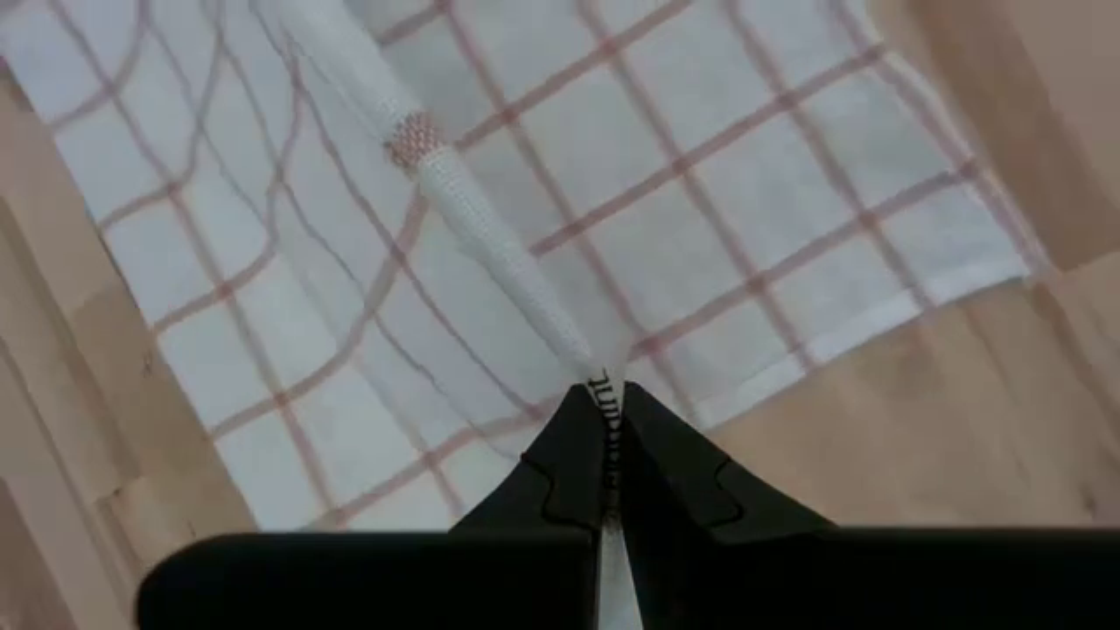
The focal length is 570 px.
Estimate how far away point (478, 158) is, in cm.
28.0
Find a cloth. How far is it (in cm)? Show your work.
Location: (693, 198)
Endpoints: (118, 264), (1043, 264)
Size in the image = 1043 − 118 = 925 px
Actual size ≈ 46.6 cm
Depth = focal length × actual size / size in the image = 570 × 46.6 / 925 = 28.7 cm
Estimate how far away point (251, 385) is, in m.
0.309
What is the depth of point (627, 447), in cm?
8.6
